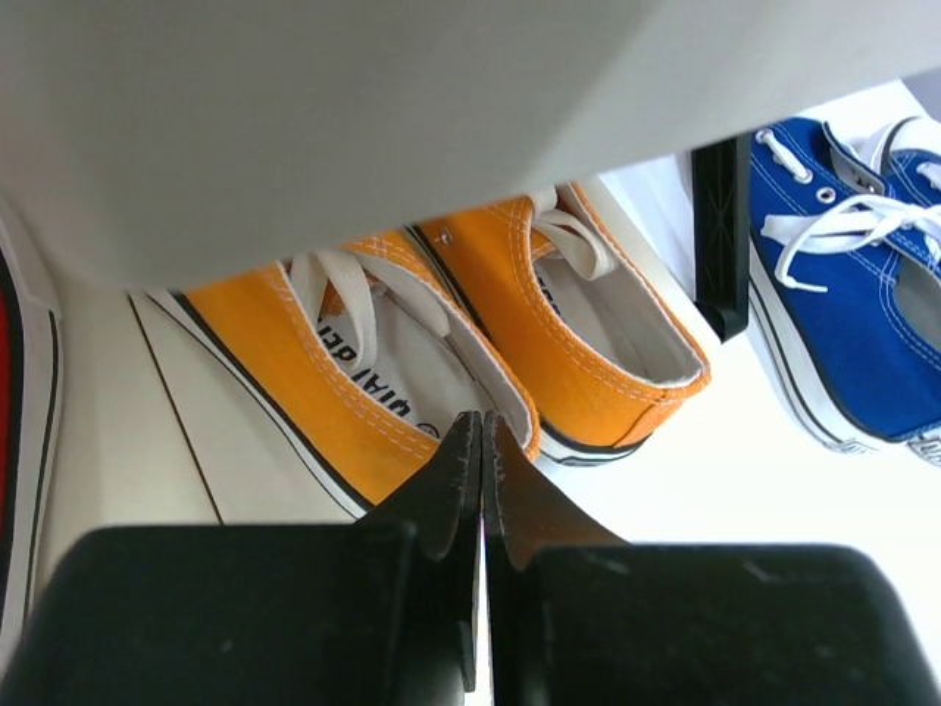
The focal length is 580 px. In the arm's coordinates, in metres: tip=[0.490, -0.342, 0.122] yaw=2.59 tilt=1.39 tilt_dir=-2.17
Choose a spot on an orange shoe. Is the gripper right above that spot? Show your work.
Orange shoe: at (360, 356)
Spot straight below the gripper: (427, 505)
Offset right in the picture ~ -0.032 m
Offset up in the picture ~ 0.026 m
Picture right, in the arm's axes = (cos(yaw), sin(yaw)) = (cos(2.59), sin(2.59)) = (-0.852, 0.524)
Picture up, in the arm's axes = (-sin(yaw), cos(yaw)) = (-0.524, -0.852)
Move = offset right * picture right + offset up * picture up = -0.032 * (-0.852, 0.524) + 0.026 * (-0.524, -0.852) = (0.014, -0.039) m
New position = tip + move = (0.490, -0.342) + (0.014, -0.039) = (0.504, -0.381) m
Distance to move = sqrt(0.014**2 + (-0.039)**2) = 0.041 m
Lined up (within 0.02 m)? 0.041 >= 0.02, so no
